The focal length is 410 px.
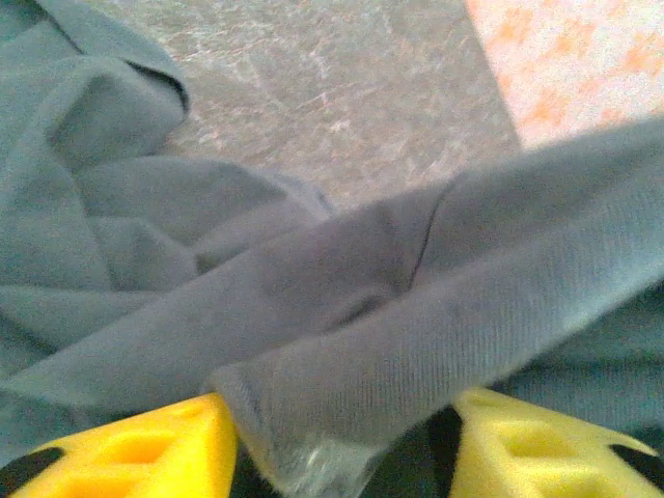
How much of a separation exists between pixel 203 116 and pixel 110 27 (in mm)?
77

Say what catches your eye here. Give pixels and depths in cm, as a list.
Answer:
- t-shirt [415,343]: 7.1 cm

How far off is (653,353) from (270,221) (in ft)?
0.541

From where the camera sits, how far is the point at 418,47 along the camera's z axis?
49.9cm

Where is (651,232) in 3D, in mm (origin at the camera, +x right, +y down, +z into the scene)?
(50, -3, 63)

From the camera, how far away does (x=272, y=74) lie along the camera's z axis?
0.344 m

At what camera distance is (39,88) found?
175 millimetres

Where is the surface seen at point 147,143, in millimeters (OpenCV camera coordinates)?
(-98, -58, 221)

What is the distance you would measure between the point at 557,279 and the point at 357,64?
402 millimetres

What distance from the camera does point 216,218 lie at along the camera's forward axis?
0.218 m

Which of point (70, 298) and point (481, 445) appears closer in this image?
point (481, 445)

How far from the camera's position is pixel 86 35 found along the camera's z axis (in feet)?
0.814

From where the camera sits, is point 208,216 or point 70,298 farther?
point 208,216

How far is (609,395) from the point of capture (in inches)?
3.53

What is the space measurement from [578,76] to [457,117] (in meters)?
0.226

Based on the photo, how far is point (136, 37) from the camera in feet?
0.887

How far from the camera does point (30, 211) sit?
0.516 feet

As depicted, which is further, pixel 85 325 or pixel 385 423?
pixel 85 325
